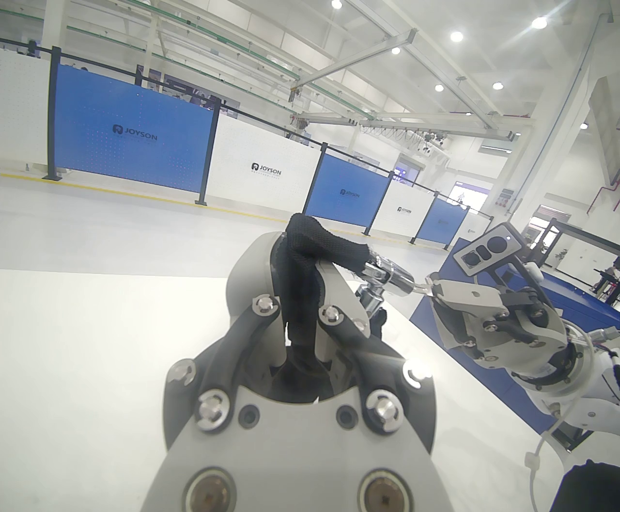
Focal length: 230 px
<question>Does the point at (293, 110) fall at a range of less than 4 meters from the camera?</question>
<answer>Nope.</answer>
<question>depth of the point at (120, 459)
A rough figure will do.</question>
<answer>0.2 meters.</answer>
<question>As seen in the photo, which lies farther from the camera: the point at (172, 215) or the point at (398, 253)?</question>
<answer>The point at (398, 253).</answer>
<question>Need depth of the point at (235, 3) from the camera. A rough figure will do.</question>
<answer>3.9 meters.</answer>
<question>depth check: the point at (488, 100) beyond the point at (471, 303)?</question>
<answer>Yep.</answer>
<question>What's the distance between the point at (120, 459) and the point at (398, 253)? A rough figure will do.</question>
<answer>4.0 meters.</answer>
